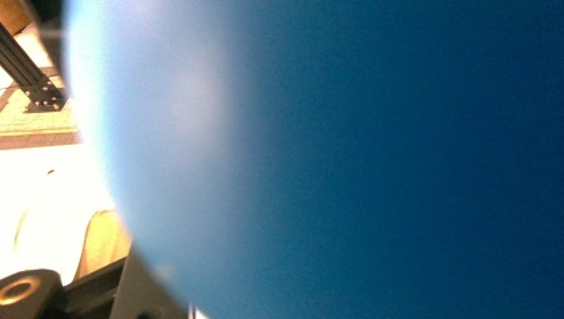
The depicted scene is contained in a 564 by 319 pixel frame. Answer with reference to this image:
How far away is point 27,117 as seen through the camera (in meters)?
1.43

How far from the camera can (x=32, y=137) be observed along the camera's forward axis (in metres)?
1.33

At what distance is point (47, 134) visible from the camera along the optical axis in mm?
1343

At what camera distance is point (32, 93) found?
57.62 inches

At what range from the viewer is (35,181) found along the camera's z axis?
1108mm

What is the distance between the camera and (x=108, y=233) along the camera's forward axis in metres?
0.37

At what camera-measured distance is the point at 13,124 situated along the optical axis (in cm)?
140.0
